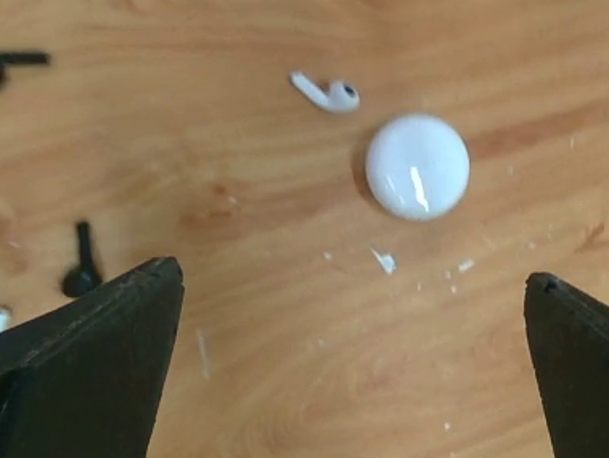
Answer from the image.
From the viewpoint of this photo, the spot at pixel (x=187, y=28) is 28.3 centimetres away.
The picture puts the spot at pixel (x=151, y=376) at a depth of 13.4 centimetres.
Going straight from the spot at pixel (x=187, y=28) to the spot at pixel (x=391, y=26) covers 9.7 centimetres.
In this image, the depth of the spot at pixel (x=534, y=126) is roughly 31.5 centimetres.
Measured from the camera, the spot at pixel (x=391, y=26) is 30.1 centimetres away.
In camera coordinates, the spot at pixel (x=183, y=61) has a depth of 28.2 centimetres.
